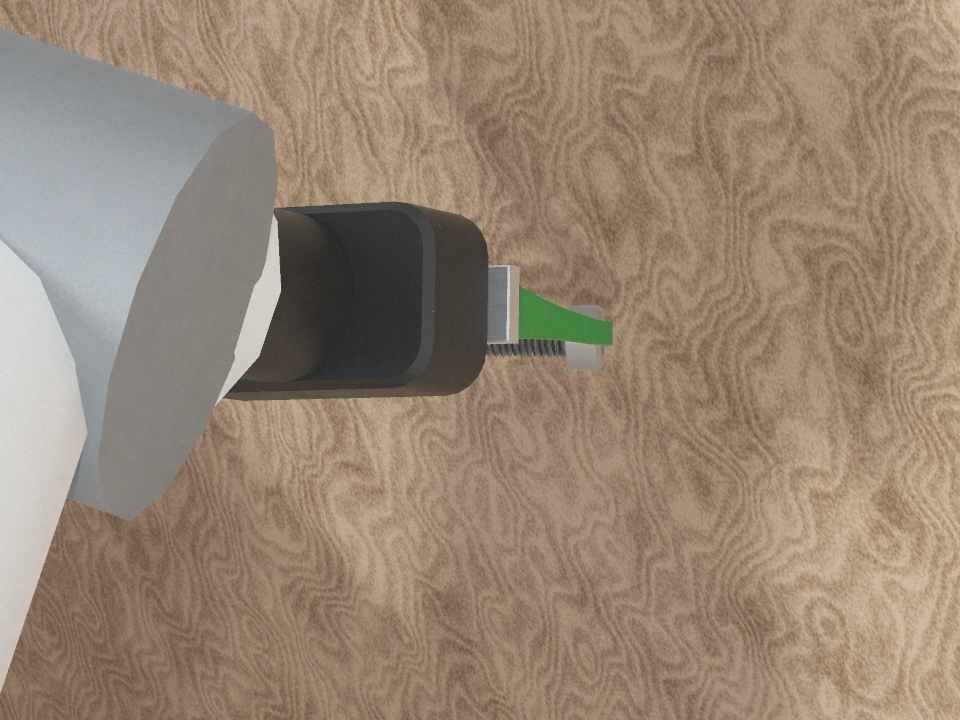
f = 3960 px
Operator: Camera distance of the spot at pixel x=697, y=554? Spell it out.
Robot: one hundred twenty-one centimetres
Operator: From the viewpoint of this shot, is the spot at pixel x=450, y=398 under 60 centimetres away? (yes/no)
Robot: no
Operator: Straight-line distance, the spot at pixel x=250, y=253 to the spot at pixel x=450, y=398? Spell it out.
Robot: thirty-eight centimetres
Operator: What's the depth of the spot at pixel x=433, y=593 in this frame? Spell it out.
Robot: one hundred thirty-seven centimetres
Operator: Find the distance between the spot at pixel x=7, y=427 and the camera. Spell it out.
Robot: eighty-three centimetres
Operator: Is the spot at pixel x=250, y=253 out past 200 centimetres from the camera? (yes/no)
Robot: no
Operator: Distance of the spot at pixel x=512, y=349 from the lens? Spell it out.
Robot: one hundred thirteen centimetres
